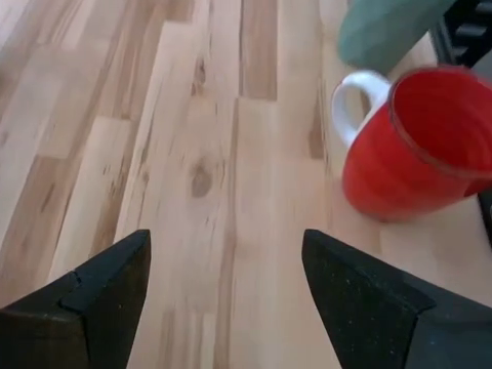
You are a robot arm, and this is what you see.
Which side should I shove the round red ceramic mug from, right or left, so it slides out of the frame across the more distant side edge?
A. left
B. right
B
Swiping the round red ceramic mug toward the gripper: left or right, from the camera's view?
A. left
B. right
A
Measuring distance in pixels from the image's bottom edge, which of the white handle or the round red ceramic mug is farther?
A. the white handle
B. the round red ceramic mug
A
